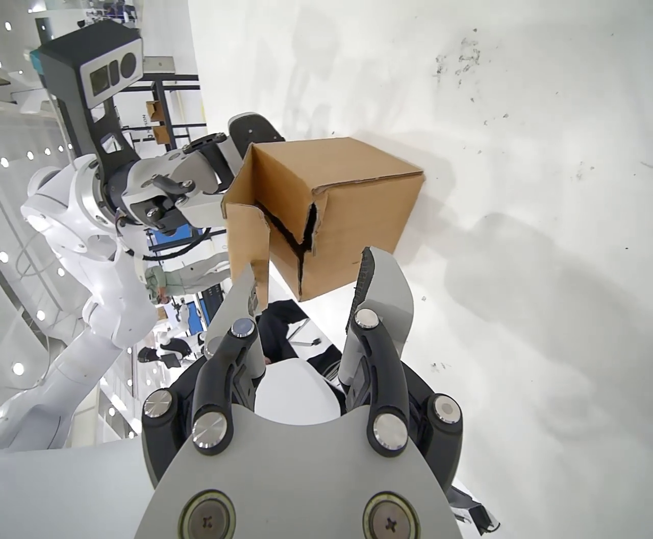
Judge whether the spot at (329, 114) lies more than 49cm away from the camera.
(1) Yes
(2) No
2
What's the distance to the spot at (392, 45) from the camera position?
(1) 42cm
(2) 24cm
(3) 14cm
3
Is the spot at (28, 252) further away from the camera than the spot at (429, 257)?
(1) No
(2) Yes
2
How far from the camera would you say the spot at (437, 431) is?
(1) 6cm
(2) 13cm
1
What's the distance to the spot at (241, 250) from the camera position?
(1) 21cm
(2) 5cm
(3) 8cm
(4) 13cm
4
